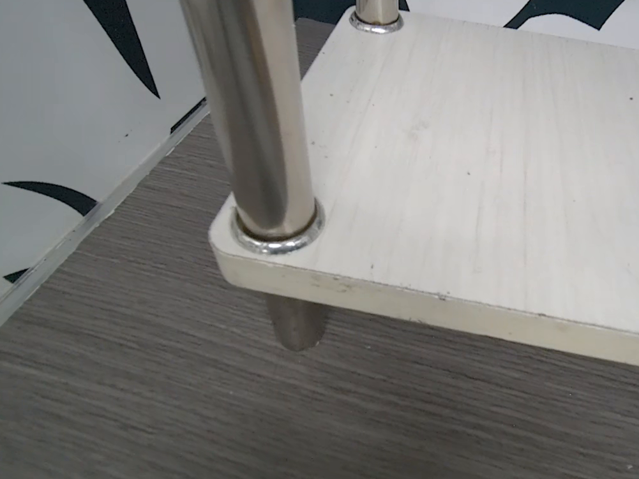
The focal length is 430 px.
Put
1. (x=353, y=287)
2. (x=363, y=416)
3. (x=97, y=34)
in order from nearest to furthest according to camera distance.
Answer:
(x=353, y=287) < (x=363, y=416) < (x=97, y=34)

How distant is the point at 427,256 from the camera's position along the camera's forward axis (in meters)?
0.137

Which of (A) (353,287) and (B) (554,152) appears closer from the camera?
(A) (353,287)

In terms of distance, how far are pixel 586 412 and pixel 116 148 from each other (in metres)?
0.342

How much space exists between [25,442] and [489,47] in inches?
10.51

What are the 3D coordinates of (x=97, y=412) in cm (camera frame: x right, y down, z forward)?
(-8.1, 6.2, 17.8)

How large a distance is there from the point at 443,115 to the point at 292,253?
100 mm

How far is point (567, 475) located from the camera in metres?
0.143

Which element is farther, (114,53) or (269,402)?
(114,53)

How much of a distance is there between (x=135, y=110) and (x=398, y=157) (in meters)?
0.256

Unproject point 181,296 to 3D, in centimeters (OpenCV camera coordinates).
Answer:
(-6.1, 2.5, 21.3)

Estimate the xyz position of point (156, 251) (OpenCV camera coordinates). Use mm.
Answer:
(-78, 6, 233)

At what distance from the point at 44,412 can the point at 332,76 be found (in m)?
0.175

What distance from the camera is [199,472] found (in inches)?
6.23

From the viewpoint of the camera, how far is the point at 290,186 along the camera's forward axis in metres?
0.133

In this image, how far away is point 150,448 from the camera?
6.54 inches

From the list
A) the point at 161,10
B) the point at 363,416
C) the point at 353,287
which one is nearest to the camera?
the point at 353,287

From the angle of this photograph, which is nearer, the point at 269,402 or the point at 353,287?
the point at 353,287

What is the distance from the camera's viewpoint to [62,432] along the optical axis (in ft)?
0.569

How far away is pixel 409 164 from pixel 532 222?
52mm

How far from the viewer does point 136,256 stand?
23.2 cm

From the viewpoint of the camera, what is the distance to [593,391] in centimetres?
16.3

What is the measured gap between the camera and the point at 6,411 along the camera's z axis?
181 millimetres
